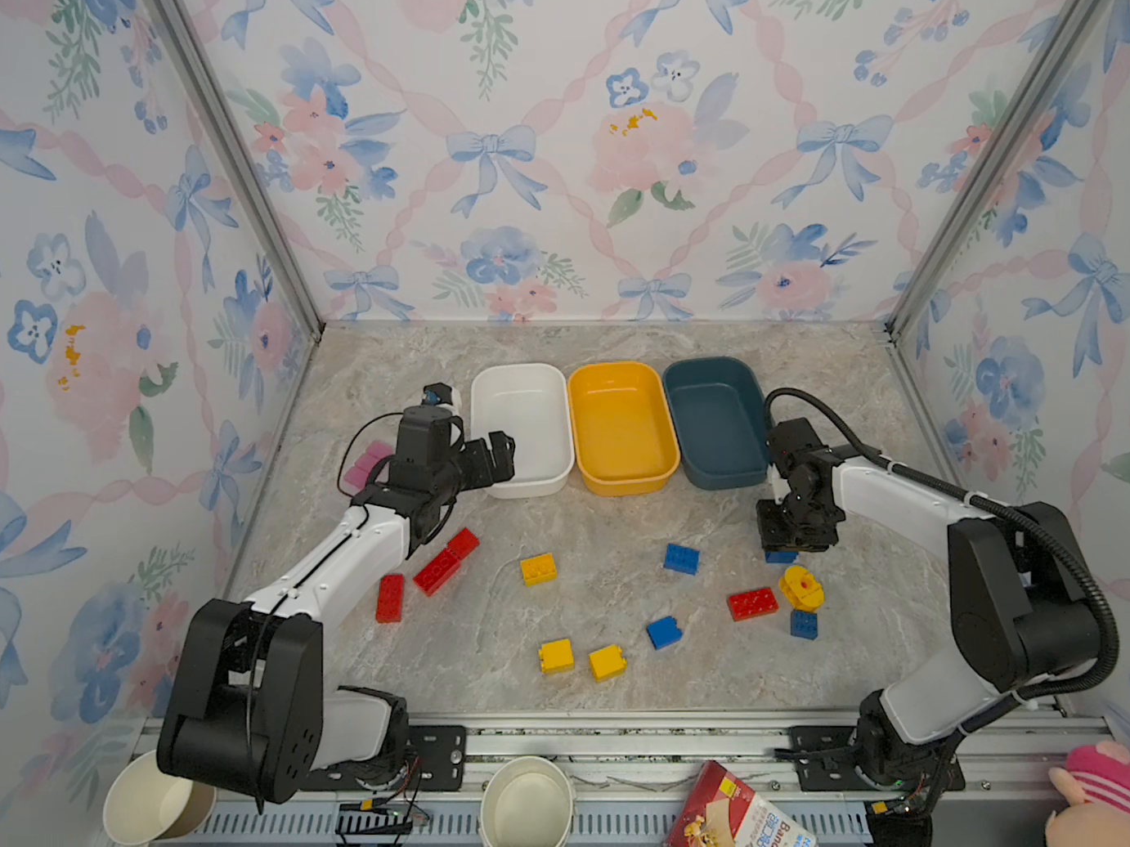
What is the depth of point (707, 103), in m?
0.931
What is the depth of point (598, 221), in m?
1.085
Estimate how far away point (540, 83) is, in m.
0.908
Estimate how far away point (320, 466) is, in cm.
102.7
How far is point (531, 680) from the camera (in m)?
0.819
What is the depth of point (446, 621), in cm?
86.6
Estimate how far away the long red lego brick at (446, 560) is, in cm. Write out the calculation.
Endpoints: (419, 588), (474, 533)
Real span: about 11.3 cm
Span in pixels = sqrt((474 - 419)^2 + (588 - 533)^2) = 78 px
Focal length: about 610 px
Distance from the camera = focal length * real span / span in pixels = 610 * 11.3 / 78 = 88.4 cm
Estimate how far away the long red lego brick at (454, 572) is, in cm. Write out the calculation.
Endpoints: (428, 597), (479, 546)
Real span: about 10.2 cm
Span in pixels = sqrt((479 - 428)^2 + (597 - 546)^2) = 72 px
Distance from the camera = focal length * real span / span in pixels = 610 * 10.2 / 72 = 86.4 cm
